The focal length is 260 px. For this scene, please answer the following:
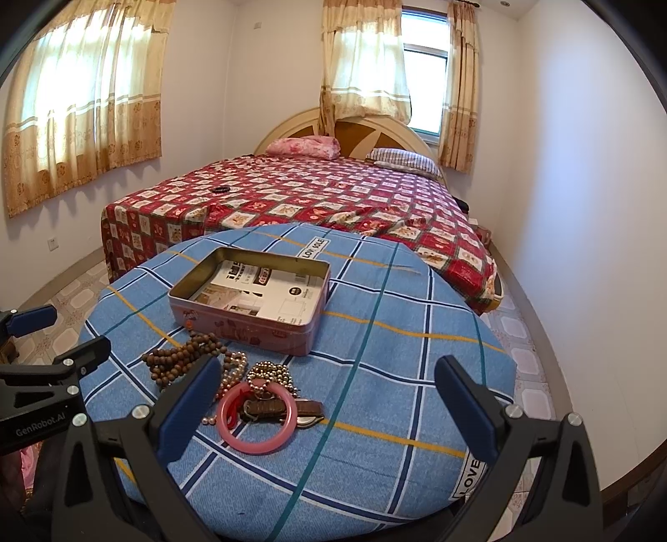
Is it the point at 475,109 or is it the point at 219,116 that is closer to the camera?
the point at 475,109

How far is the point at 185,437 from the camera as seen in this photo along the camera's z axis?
2.59 inches

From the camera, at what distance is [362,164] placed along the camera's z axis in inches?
77.06

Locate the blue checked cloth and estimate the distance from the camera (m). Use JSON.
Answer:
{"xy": [396, 375], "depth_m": 0.272}

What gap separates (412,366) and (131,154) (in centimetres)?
233.8

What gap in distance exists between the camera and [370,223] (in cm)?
66.2

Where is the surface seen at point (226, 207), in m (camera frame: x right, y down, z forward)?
(-0.308, -0.241, 0.733)

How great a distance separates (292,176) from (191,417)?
133.4cm

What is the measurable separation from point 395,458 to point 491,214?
2.606 metres

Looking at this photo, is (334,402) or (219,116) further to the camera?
(219,116)

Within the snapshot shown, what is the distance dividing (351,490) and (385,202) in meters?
0.950

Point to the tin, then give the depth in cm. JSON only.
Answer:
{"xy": [250, 300], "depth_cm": 37.1}

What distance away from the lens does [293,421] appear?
203 mm

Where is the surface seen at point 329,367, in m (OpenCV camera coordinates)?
(0.005, 0.095, 0.280)

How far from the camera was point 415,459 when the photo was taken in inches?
7.05

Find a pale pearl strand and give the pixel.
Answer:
[234,371]

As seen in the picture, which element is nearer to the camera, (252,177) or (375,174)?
(252,177)

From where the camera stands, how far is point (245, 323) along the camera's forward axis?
0.923ft

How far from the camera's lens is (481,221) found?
215.2 centimetres

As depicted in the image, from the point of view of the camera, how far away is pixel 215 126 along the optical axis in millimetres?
2276
